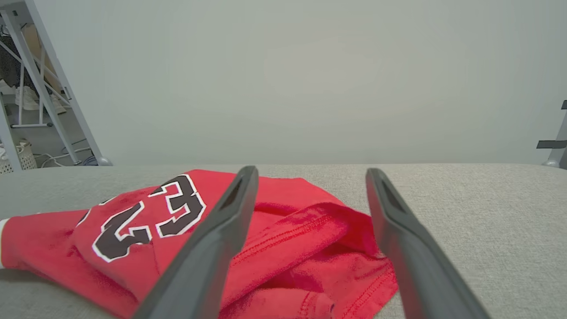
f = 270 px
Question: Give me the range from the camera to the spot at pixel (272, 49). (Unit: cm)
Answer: 56.1 centimetres.

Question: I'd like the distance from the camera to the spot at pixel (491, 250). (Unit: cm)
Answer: 24.0 centimetres.

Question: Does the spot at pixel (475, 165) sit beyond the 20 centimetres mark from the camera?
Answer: Yes.

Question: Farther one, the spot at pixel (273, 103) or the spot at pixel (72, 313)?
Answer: The spot at pixel (273, 103).

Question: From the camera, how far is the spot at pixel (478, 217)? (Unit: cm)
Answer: 28.0 centimetres.

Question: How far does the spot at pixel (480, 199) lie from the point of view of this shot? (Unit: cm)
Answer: 30.8 centimetres.

